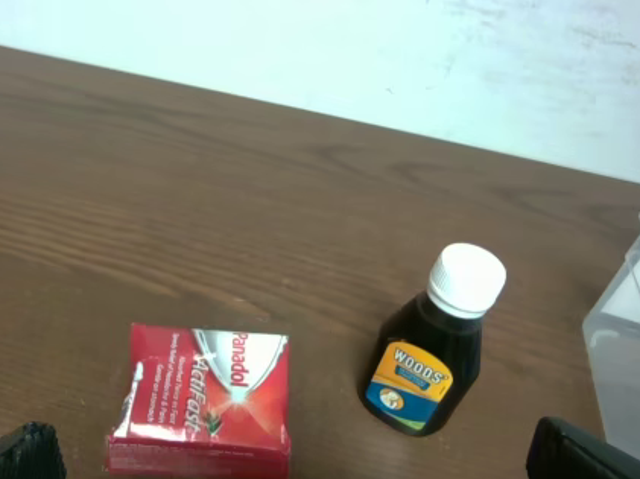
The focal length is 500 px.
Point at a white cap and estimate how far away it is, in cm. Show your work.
Position in the image: (467, 279)
Opposite edges: (450, 312), (482, 248)
Size in the image = √((482 − 450)² + (312 − 248)²) = 72 px
Actual size ≈ 3.3 cm
Depth = focal length × actual size ÷ size in the image = 500 × 3.3 ÷ 72 = 22.9 cm
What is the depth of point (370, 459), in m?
0.264
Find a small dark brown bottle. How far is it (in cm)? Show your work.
Position in the image: (423, 374)
Opposite edges: (399, 310), (480, 367)
Size in the image = √((480 − 399)² + (367 − 310)²) = 99 px
Actual size ≈ 4.8 cm
Depth = focal length × actual size ÷ size in the image = 500 × 4.8 ÷ 99 = 24.2 cm
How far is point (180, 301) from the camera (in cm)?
33.0
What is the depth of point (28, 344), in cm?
28.6
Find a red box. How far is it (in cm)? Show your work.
Position in the image: (204, 412)
Opposite edges: (126, 399), (286, 406)
Size in the image = √((286 − 126)² + (406 − 399)²) = 160 px
Actual size ≈ 7.6 cm
Depth = focal length × actual size ÷ size in the image = 500 × 7.6 ÷ 160 = 23.8 cm
